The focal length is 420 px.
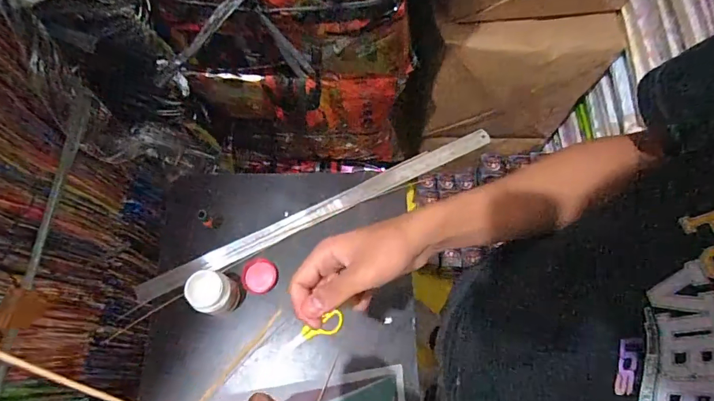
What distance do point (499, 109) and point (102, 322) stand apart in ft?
3.098

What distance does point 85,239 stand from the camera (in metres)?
0.642

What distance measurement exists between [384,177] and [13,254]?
1.714 feet

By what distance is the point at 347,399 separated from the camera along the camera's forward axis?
0.598 m

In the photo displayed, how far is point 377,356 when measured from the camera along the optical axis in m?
0.618

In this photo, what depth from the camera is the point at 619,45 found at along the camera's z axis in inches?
33.56

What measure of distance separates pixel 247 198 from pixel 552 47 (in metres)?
0.688

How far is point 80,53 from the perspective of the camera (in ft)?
2.444

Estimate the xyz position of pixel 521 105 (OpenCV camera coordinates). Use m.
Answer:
(0.399, -0.231, 1.027)

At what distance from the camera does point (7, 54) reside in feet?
1.641

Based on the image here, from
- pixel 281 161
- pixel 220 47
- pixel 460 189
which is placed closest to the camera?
pixel 220 47

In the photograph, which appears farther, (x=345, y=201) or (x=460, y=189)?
(x=460, y=189)

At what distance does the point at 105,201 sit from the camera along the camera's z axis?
0.685 metres

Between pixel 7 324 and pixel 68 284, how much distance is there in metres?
0.100

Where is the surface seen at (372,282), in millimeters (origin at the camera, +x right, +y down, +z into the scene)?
(14, 73, 376)

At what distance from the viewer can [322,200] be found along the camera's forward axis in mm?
707

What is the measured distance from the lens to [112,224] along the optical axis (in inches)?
27.60

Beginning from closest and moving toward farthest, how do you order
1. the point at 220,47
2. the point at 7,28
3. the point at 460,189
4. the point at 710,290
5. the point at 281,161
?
the point at 710,290 < the point at 7,28 < the point at 220,47 < the point at 281,161 < the point at 460,189

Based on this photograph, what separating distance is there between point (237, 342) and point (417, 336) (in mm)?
270

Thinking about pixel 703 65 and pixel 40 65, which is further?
pixel 40 65

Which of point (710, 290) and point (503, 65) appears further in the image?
point (503, 65)

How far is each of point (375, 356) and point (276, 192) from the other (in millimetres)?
300

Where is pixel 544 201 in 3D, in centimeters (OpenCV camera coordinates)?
(17.5, 0.1, 39.3)
